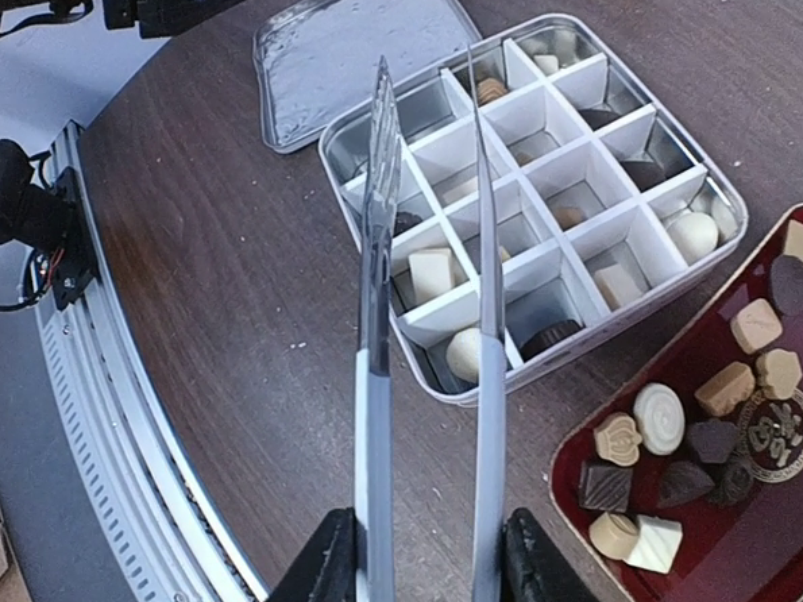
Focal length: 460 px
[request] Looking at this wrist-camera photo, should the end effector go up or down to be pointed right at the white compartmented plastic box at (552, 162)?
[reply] Needs to go up.
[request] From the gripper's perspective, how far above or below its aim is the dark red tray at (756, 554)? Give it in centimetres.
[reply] It's 11.9 cm down.
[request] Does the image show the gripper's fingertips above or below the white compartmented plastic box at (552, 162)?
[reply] The gripper's fingertips appear below the white compartmented plastic box at (552, 162) in the image.
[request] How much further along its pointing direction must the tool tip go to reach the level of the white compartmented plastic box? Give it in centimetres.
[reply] Still 17.0 cm.
